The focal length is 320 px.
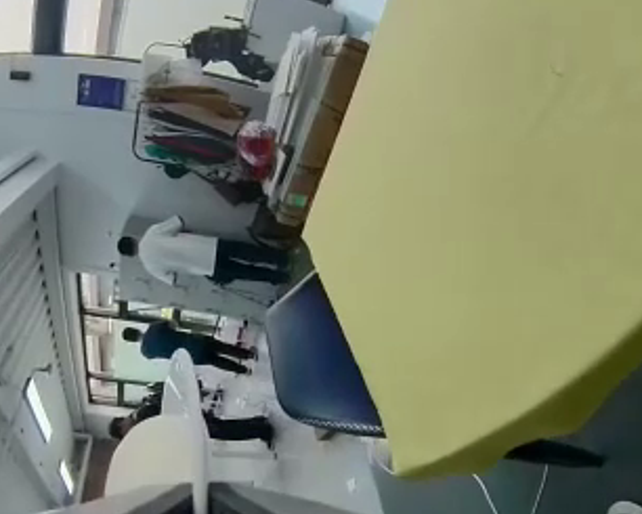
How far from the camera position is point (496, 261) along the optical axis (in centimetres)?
36.1

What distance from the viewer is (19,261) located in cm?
234.3

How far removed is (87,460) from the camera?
11.727 feet

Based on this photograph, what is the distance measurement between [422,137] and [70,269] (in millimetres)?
4115

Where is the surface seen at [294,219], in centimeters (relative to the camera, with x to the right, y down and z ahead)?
(-18.4, -27.8, 239.3)

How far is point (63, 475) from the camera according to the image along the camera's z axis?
295.8cm

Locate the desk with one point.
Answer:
(592, 120)

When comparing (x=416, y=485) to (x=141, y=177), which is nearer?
(x=416, y=485)

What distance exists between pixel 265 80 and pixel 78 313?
387.7cm

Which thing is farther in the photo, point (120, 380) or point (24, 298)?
point (120, 380)

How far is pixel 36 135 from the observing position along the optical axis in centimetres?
234.3

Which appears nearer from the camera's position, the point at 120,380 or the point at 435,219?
the point at 435,219

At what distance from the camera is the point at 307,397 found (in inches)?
21.62

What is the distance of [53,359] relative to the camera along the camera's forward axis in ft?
10.920

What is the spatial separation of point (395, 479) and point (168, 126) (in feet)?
9.413

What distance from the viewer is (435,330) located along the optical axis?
0.409m

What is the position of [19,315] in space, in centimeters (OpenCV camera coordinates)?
(-315.5, 47.2, 234.9)

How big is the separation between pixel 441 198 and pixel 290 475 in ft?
9.069
